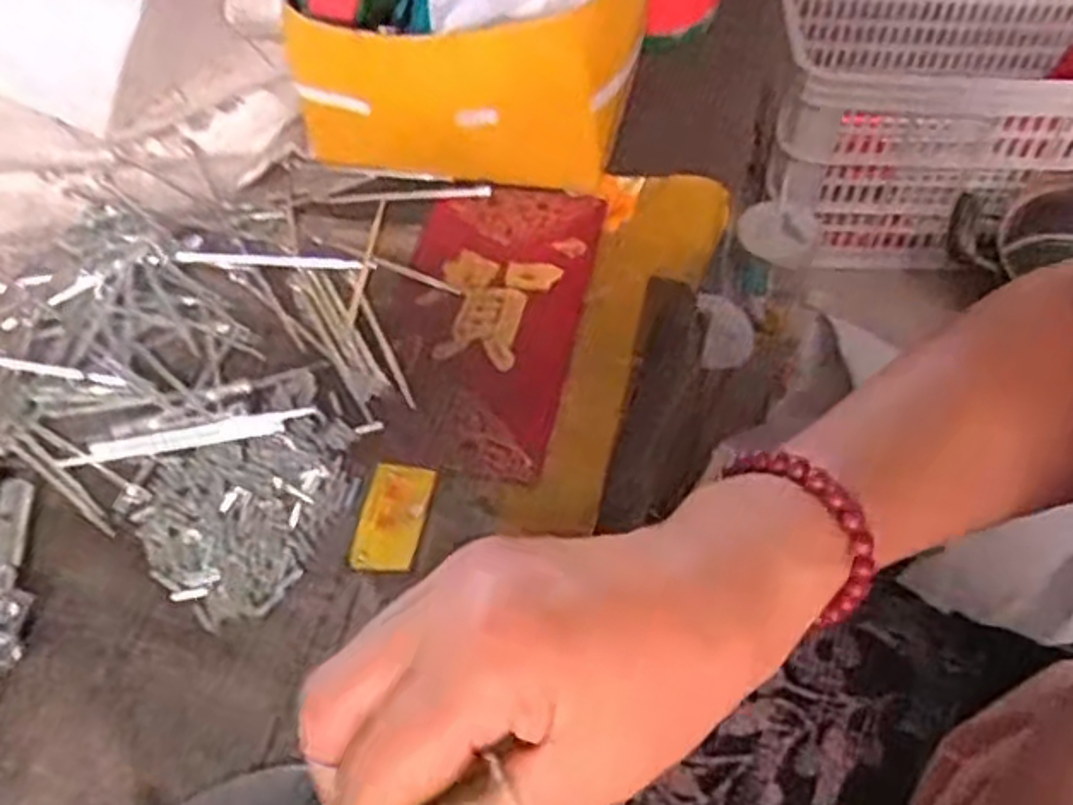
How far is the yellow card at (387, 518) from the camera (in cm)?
38.9
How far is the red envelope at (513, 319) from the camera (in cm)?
45.3
